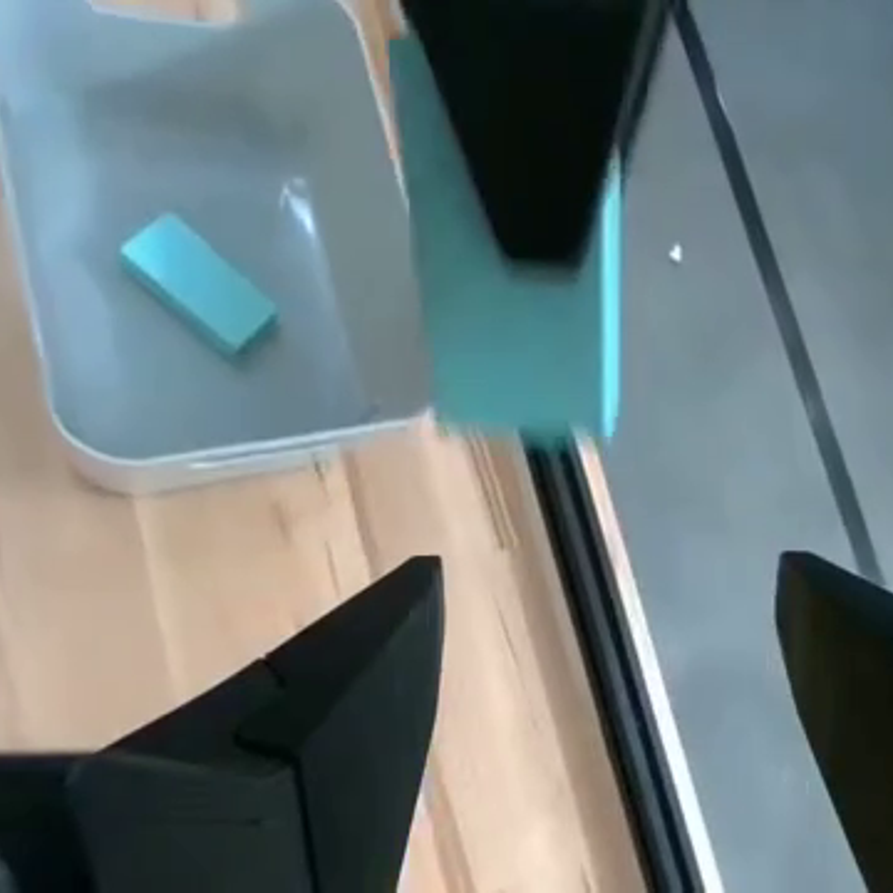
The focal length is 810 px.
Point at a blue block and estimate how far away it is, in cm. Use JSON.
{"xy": [172, 261], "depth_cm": 33.8}
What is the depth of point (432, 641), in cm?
9.6
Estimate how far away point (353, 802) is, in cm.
6.9
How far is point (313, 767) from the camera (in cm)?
6.1
